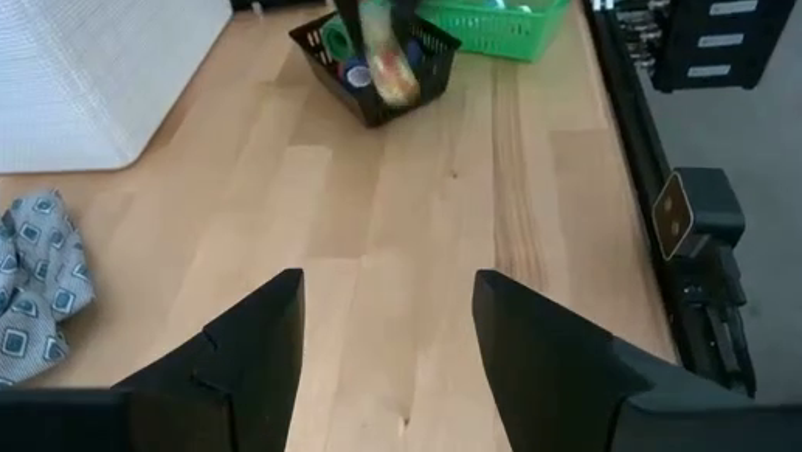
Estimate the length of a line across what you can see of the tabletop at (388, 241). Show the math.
Physical size ≈ 43.9 cm
Edges: (71, 324), (629, 180)
Size in pixels = √((629 − 71)² + (324 − 180)²) = 576 px
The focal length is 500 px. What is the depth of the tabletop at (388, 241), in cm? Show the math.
Depth = focal length × physical size ÷ size in pixels = 500 × 43.9 ÷ 576 = 38.1 cm
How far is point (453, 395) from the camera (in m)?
0.293
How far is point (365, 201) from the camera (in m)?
0.410
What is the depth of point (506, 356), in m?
0.089
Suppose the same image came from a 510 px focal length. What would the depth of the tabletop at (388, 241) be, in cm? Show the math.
Depth = focal length × physical size ÷ size in pixels = 510 × 43.9 ÷ 576 = 38.9 cm
